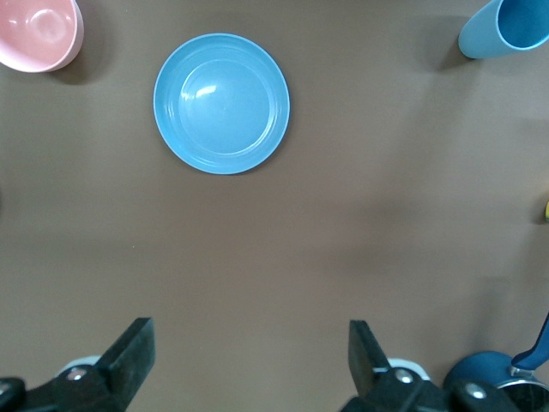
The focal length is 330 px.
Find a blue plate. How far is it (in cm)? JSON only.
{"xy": [221, 99], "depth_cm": 50.1}
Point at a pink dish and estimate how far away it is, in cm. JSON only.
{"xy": [40, 30], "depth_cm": 46.9}
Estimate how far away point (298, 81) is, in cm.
50.3
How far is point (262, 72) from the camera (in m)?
0.489
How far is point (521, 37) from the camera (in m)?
0.446
